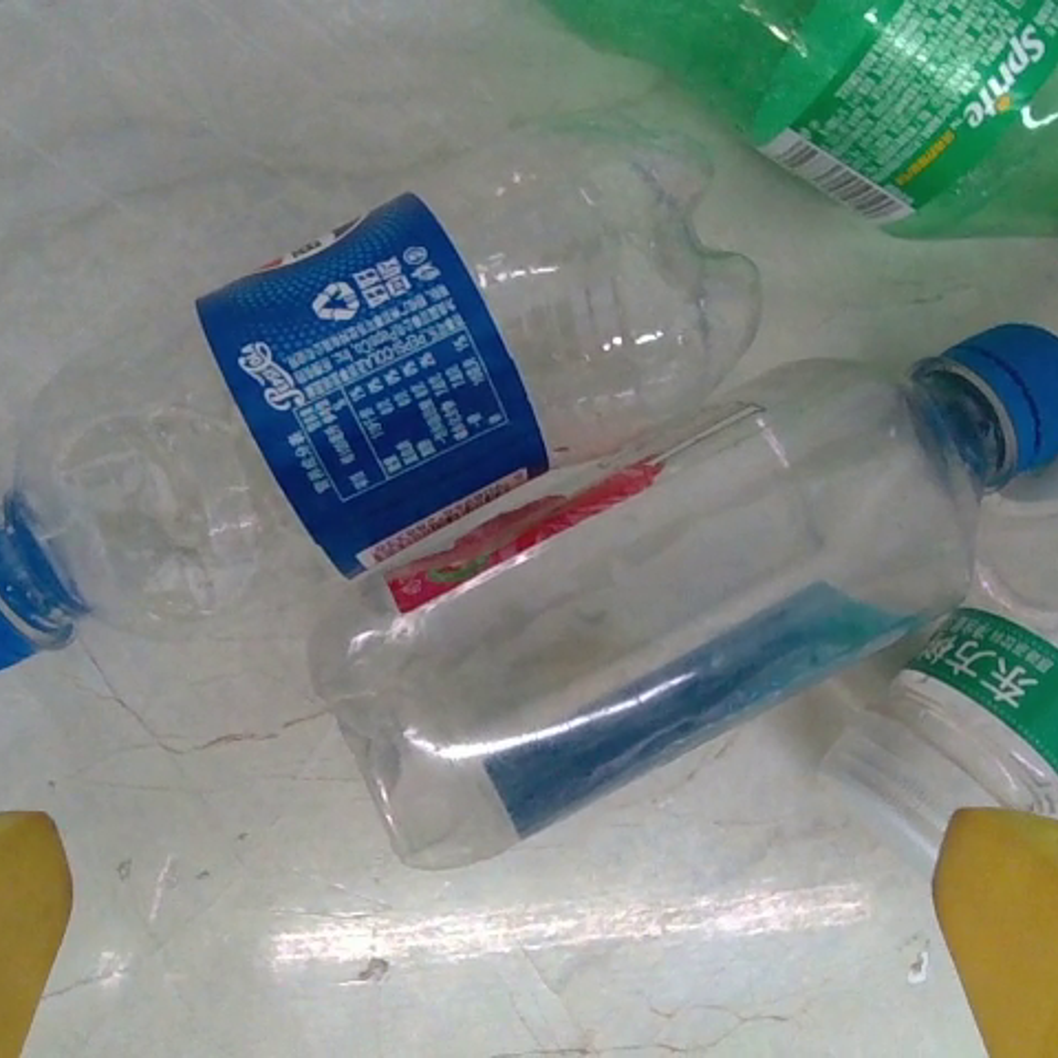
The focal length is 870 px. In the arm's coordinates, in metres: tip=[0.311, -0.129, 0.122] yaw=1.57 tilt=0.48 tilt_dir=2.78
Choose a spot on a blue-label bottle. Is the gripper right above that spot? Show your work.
Blue-label bottle: at (364, 386)
Going straight down, the gripper lands at: (444, 746)
Error right in the picture ≈ -0.013 m
Error up in the picture ≈ 0.058 m
Picture right, in the arm's axes = (cos(yaw), sin(yaw)) = (cos(1.57), sin(1.57)) = (0.001, 1.000)
Picture up, in the arm's axes = (-sin(yaw), cos(yaw)) = (-1.000, 0.001)
Move = error right · picture right + error up · picture up = -0.013 · (0.001, 1.000) + 0.058 · (-1.000, 0.001) = (-0.058, -0.013) m
New position = tip + move = (0.311, -0.129) + (-0.058, -0.013) = (0.253, -0.142) m
Length of the move = √((-0.058)² + (-0.013)²) = 0.059 m
Lined up (within 0.02 m)? 0.059 ≥ 0.02, so no
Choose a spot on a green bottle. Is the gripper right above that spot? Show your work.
Green bottle: at (904, 89)
Going straight down, the gripper lands at: (444, 746)
Error right in the picture ≈ 0.082 m
Error up in the picture ≈ 0.113 m
Picture right, in the arm's axes = (cos(yaw), sin(yaw)) = (cos(1.57), sin(1.57)) = (0.001, 1.000)
Picture up, in the arm's axes = (-sin(yaw), cos(yaw)) = (-1.000, 0.001)
Move = error right · picture right + error up · picture up = 0.082 · (0.001, 1.000) + 0.113 · (-1.000, 0.001) = (-0.113, 0.082) m
New position = tip + move = (0.311, -0.129) + (-0.113, 0.082) = (0.198, -0.047) m
Length of the move = √((-0.113)² + 0.082²) = 0.140 m
Lined up (within 0.02 m)? 0.140 ≥ 0.02, so no
